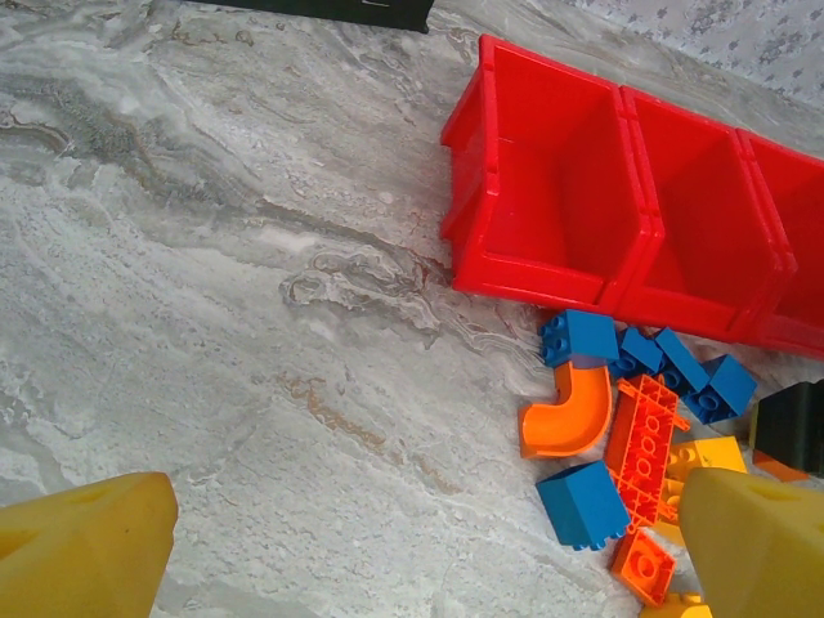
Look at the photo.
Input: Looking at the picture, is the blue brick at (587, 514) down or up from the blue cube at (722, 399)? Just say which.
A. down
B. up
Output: A. down
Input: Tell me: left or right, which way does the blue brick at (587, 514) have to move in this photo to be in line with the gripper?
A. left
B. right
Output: A. left
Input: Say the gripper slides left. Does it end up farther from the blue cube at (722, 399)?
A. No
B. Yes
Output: B. Yes
